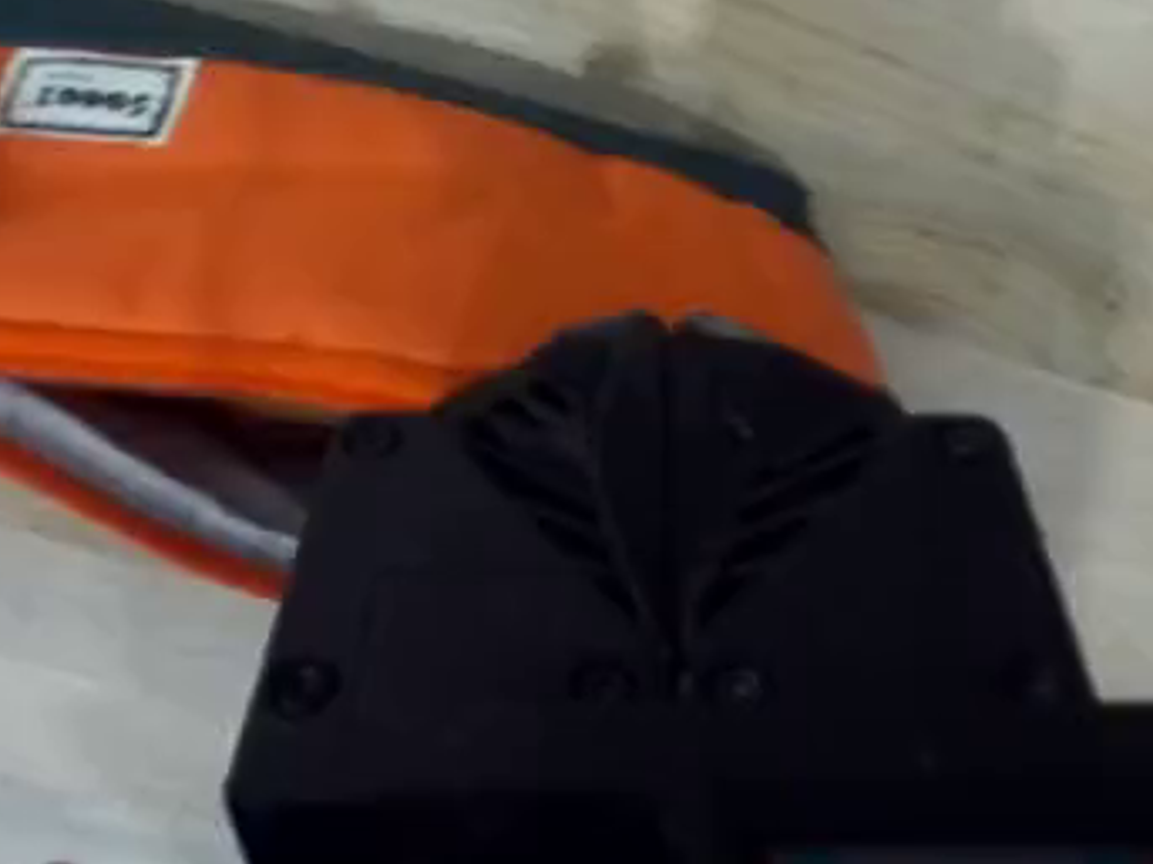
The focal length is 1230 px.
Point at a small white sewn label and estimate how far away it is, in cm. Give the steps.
Position in the image: (95, 95)
Opposite edges: (0, 89), (181, 102)
Apparent size = √((181 − 0)² + (102 − 89)²) = 181 px
True size ≈ 3.6 cm
Depth = focal length × true size ÷ apparent size = 1230 × 3.6 ÷ 181 = 24.5 cm
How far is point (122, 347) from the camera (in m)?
0.202
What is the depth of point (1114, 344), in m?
0.308
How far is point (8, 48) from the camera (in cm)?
24.7
